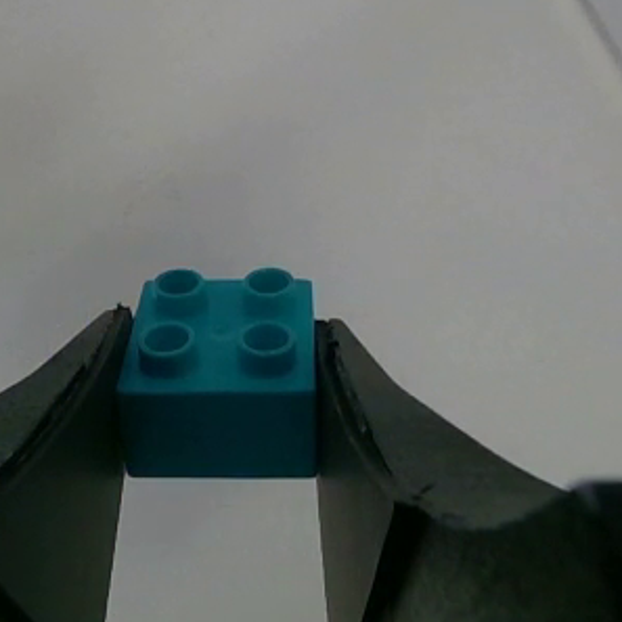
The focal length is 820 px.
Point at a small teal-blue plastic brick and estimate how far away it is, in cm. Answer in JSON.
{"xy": [218, 369], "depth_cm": 12.9}
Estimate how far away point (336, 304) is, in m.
0.38
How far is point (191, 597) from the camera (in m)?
0.34
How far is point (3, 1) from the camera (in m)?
0.34
